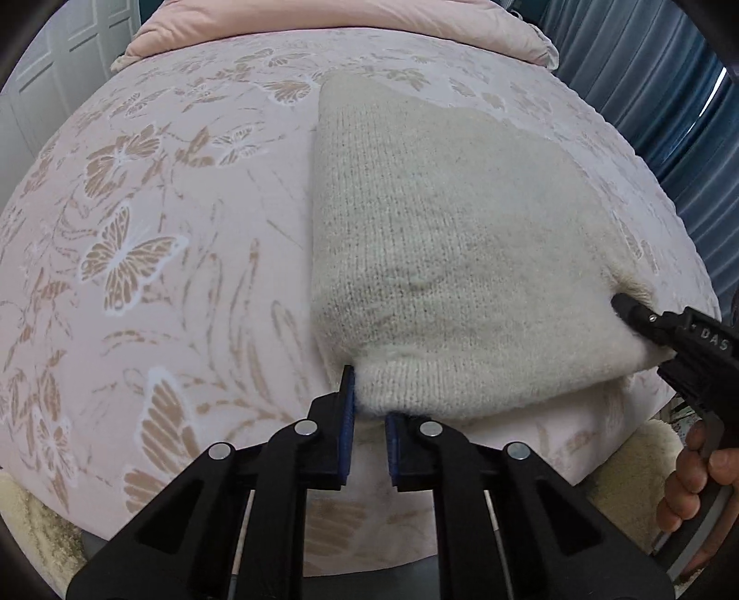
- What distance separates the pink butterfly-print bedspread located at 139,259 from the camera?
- The distance between the lens and the pink butterfly-print bedspread located at 139,259 is 160 mm.
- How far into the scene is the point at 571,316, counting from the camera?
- The point at 571,316 is at a depth of 124 mm.
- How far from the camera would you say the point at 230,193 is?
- The distance from the camera to the point at 230,193 is 197 mm.
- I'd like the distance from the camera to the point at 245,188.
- The estimated depth of the point at 245,188 from the camera is 202 mm.
